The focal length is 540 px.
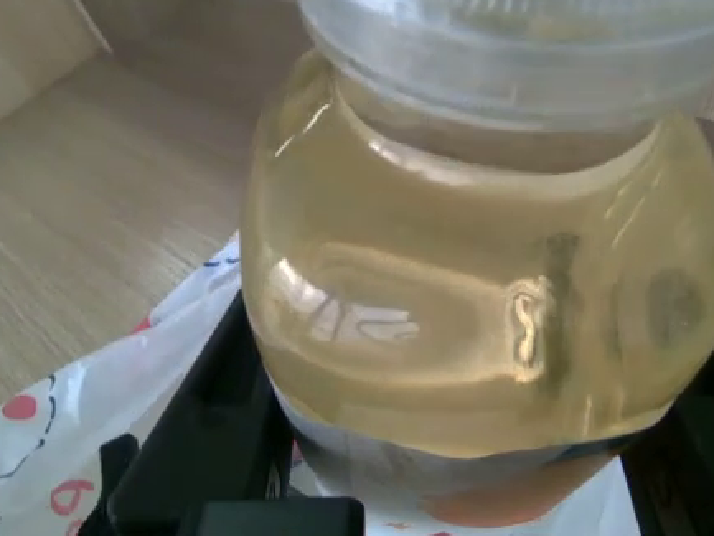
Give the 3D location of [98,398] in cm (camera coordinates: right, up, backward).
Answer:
(-10.2, -5.1, -21.9)

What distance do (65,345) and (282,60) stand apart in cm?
30.6

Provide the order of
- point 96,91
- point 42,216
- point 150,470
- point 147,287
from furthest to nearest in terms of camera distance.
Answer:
1. point 96,91
2. point 42,216
3. point 147,287
4. point 150,470

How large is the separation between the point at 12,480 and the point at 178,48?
461 mm

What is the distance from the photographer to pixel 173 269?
0.367m

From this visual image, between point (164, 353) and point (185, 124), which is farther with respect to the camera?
point (185, 124)

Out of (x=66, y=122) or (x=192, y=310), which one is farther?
(x=66, y=122)

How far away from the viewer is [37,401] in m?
0.214

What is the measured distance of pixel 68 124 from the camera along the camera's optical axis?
0.502 m

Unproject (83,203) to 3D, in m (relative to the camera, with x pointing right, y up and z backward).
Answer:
(-0.211, 0.050, -0.430)

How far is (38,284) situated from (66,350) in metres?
0.070

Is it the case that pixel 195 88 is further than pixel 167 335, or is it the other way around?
pixel 195 88

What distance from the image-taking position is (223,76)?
0.504 m

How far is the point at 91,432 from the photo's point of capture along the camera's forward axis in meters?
0.219

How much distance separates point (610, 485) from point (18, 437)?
0.235 metres

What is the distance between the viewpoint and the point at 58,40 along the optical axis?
52.3 cm

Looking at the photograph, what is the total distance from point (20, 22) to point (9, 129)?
9.5 centimetres

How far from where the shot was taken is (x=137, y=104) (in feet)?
1.646

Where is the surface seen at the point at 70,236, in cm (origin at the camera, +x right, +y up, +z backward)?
(-21.0, 2.3, -40.9)

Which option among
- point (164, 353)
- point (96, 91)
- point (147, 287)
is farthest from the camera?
point (96, 91)

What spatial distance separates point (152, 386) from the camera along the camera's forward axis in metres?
0.229

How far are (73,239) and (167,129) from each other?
12.5 centimetres

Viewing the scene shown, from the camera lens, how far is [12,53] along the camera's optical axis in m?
0.503
